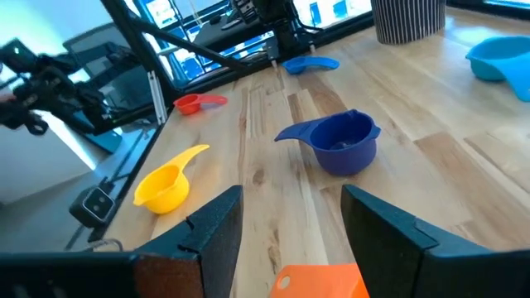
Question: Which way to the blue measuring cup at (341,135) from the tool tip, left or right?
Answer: The blue measuring cup at (341,135) lies to the gripper's right.

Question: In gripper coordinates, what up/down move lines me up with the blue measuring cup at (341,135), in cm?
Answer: The up/down move of the end effector in its own frame that lines it up with the blue measuring cup at (341,135) is 4.8 cm down.

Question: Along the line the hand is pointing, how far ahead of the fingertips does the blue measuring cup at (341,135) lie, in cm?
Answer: The fingertips would draw even with the blue measuring cup at (341,135) after a forward move of 23.5 cm.

